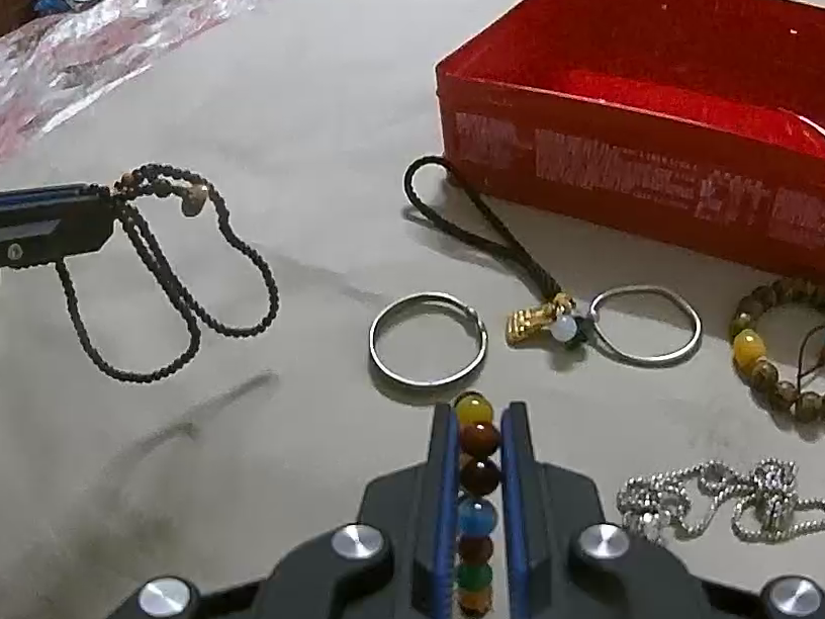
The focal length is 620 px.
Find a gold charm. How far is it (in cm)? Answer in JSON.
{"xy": [524, 325], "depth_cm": 25.5}
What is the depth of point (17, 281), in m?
0.31
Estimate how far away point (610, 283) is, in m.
0.28
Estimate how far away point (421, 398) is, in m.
0.24
